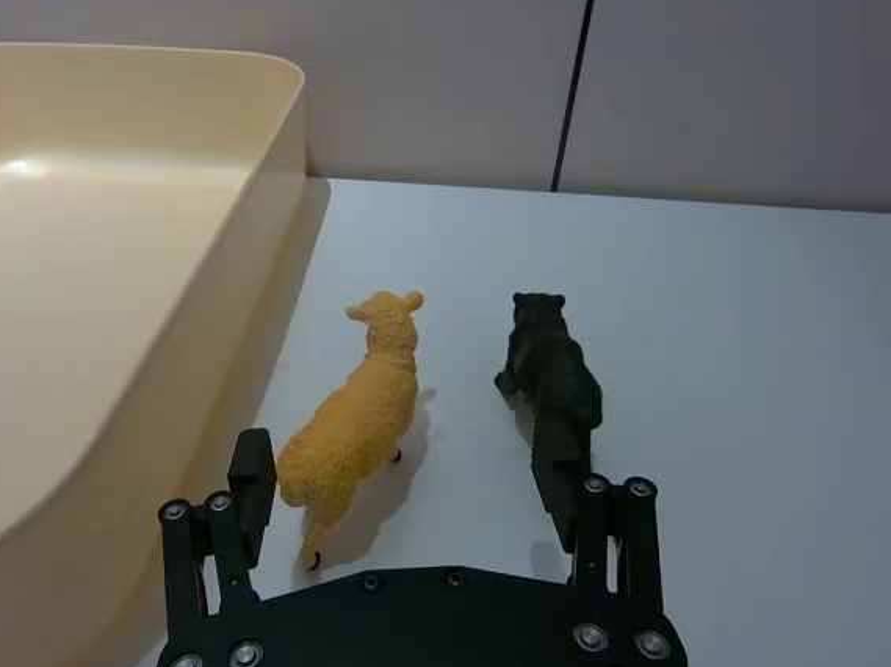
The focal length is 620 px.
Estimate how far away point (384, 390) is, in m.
0.210
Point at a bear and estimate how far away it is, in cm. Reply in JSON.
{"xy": [550, 371], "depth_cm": 21.8}
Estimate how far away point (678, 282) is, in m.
0.345
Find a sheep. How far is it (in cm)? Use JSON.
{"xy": [354, 425], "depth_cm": 20.0}
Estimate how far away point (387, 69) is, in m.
0.376
